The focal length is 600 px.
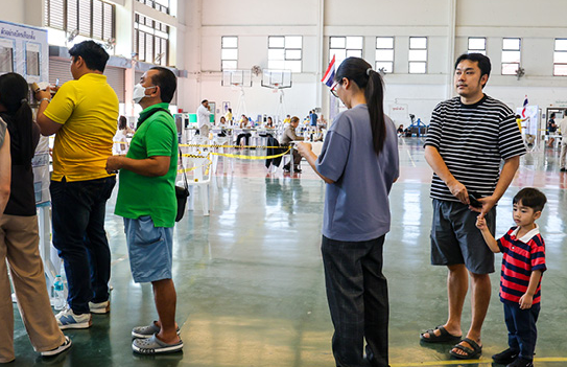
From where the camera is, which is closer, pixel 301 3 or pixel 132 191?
pixel 132 191

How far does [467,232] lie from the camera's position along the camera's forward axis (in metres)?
3.36

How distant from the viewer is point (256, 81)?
28.3 metres

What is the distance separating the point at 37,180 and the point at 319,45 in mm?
24429

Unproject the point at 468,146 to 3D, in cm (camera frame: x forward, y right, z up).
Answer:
(338, 106, 21)

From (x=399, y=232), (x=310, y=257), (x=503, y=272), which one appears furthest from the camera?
(x=399, y=232)

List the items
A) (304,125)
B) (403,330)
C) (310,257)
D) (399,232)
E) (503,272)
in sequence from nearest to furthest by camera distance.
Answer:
(503,272)
(403,330)
(310,257)
(399,232)
(304,125)

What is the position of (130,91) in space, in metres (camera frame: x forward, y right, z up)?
(22.48, -5.74, 3.45)

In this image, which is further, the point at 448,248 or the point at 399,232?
the point at 399,232

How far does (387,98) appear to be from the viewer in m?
27.6

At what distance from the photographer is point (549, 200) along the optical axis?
9.97 meters

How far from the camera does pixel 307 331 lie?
3.86 m

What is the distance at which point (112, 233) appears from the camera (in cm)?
684

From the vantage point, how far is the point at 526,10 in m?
26.4

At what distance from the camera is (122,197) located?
3.35 meters

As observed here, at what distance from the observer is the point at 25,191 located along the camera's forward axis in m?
3.21

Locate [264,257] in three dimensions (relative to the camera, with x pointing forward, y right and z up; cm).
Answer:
(582, -18, -72)

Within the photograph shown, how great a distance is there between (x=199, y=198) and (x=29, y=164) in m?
5.86

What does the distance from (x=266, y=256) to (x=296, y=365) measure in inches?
99.9

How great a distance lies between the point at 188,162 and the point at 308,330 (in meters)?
8.54

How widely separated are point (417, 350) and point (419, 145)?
20.5 meters

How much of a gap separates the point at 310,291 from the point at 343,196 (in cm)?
199

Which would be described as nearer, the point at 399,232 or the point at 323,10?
the point at 399,232
